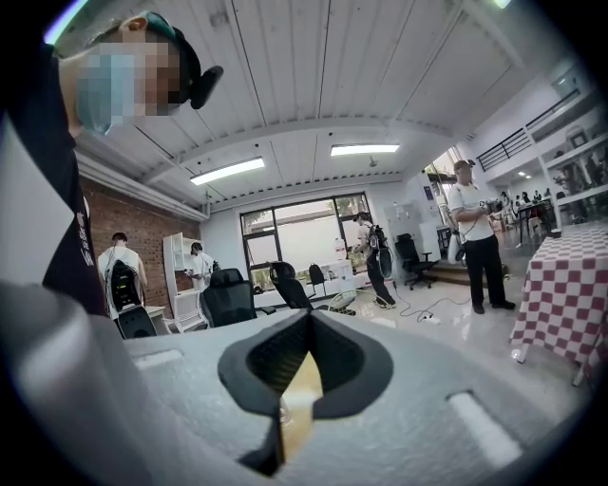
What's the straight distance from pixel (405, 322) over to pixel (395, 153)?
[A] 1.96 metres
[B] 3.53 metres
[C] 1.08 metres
B

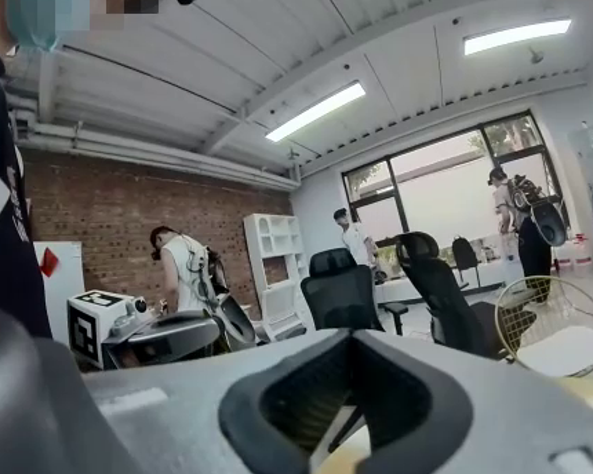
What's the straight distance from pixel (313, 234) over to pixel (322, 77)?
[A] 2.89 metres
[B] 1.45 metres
A

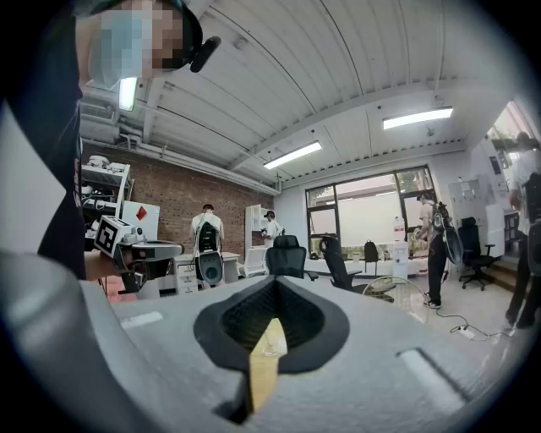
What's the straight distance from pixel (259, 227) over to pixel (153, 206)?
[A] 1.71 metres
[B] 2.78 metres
B

